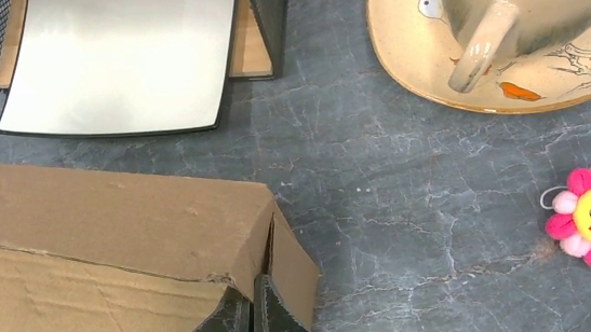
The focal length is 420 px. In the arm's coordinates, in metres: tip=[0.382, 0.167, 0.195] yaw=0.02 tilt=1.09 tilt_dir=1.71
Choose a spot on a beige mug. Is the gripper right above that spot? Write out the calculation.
Beige mug: pixel (521, 10)
Spot straight below the gripper: (306, 300)
Gap right in the picture ≈ 0.136 m
Gap up in the picture ≈ 0.160 m
Picture right, in the arm's axes = (cos(yaw), sin(yaw)) = (cos(0.02), sin(0.02)) = (1.000, 0.020)
Picture up, in the arm's axes = (-sin(yaw), cos(yaw)) = (-0.020, 1.000)
Move = gap right · picture right + gap up · picture up = 0.136 · (1.000, 0.020) + 0.160 · (-0.020, 1.000) = (0.133, 0.163) m
Goal = tip + move = (0.382, 0.167) + (0.133, 0.163) = (0.515, 0.330) m
Length of the move = √(0.133² + 0.163²) = 0.210 m
Lined up (within 0.02 m)? 0.210 ≥ 0.02, so no
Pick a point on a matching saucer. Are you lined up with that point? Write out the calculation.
Matching saucer: pixel (412, 53)
Spot straight below the gripper: (306, 300)
Gap right in the picture ≈ 0.086 m
Gap up in the picture ≈ 0.187 m
Picture right, in the arm's axes = (cos(yaw), sin(yaw)) = (cos(0.02), sin(0.02)) = (1.000, 0.020)
Picture up, in the arm's axes = (-sin(yaw), cos(yaw)) = (-0.020, 1.000)
Move = gap right · picture right + gap up · picture up = 0.086 · (1.000, 0.020) + 0.187 · (-0.020, 1.000) = (0.082, 0.189) m
Goal = tip + move = (0.382, 0.167) + (0.082, 0.189) = (0.464, 0.356) m
Length of the move = √(0.082² + 0.189²) = 0.206 m
Lined up (within 0.02 m)? 0.206 ≥ 0.02, so no
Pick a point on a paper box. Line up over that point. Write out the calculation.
Paper box: pixel (78, 236)
Spot straight below the gripper: (306, 300)
Gap right in the picture ≈ -0.060 m
Gap up in the picture ≈ 0.017 m
Picture right, in the arm's axes = (cos(yaw), sin(yaw)) = (cos(0.02), sin(0.02)) = (1.000, 0.020)
Picture up, in the arm's axes = (-sin(yaw), cos(yaw)) = (-0.020, 1.000)
Move = gap right · picture right + gap up · picture up = -0.060 · (1.000, 0.020) + 0.017 · (-0.020, 1.000) = (-0.060, 0.016) m
Goal = tip + move = (0.382, 0.167) + (-0.060, 0.016) = (0.322, 0.183) m
Length of the move = √((-0.060)² + 0.016²) = 0.062 m
Lined up to begin with (within 0.02 m)? 0.062 ≥ 0.02, so no
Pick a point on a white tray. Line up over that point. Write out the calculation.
White tray: pixel (121, 47)
Spot straight below the gripper: (306, 300)
Gap right in the picture ≈ -0.160 m
Gap up in the picture ≈ 0.226 m
Picture right, in the arm's axes = (cos(yaw), sin(yaw)) = (cos(0.02), sin(0.02)) = (1.000, 0.020)
Picture up, in the arm's axes = (-sin(yaw), cos(yaw)) = (-0.020, 1.000)
Move = gap right · picture right + gap up · picture up = -0.160 · (1.000, 0.020) + 0.226 · (-0.020, 1.000) = (-0.165, 0.223) m
Goal = tip + move = (0.382, 0.167) + (-0.165, 0.223) = (0.217, 0.390) m
Length of the move = √((-0.165)² + 0.223²) = 0.277 m
Lined up to begin with (within 0.02 m)? 0.277 ≥ 0.02, so no
